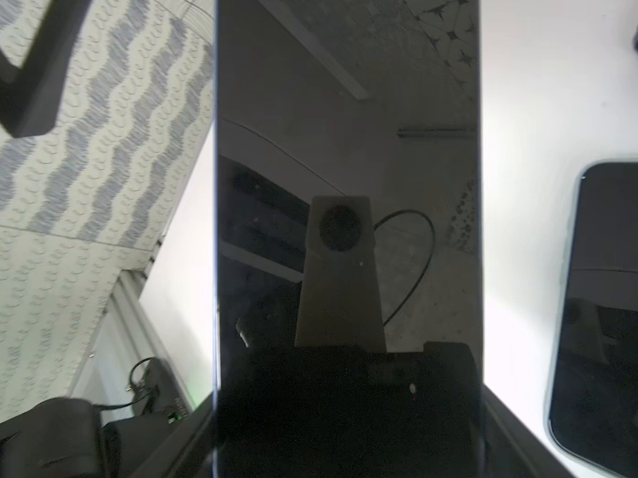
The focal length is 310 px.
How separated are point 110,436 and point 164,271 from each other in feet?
0.71

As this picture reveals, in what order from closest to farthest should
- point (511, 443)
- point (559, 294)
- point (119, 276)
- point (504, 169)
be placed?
point (511, 443)
point (559, 294)
point (504, 169)
point (119, 276)

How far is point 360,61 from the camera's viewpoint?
0.08 metres

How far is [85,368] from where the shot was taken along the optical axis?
23.55 inches

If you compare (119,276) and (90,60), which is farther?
(119,276)

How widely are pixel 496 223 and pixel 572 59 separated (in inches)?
4.46

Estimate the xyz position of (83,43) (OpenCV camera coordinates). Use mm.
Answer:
(-309, -242, 430)

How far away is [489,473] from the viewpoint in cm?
6.9

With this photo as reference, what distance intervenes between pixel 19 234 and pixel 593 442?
2.145 ft

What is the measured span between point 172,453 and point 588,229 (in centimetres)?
20.9

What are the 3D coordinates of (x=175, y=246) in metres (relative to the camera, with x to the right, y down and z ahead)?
(-0.209, 0.010, 0.480)

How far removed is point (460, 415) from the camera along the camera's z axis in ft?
0.25

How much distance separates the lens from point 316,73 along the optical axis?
0.257 feet

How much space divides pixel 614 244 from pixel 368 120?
0.547 ft

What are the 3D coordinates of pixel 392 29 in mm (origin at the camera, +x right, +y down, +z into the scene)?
(20, -52, 79)

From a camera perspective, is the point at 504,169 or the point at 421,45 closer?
the point at 421,45

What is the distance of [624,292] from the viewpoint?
5.75 inches

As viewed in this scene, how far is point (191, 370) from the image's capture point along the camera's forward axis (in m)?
0.39

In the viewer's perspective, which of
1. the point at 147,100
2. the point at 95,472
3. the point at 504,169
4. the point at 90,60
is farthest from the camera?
the point at 147,100

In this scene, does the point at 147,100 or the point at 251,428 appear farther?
the point at 147,100

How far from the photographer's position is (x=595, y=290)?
0.15 meters

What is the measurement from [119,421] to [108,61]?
0.43 m

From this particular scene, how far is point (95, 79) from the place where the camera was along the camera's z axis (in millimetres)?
453
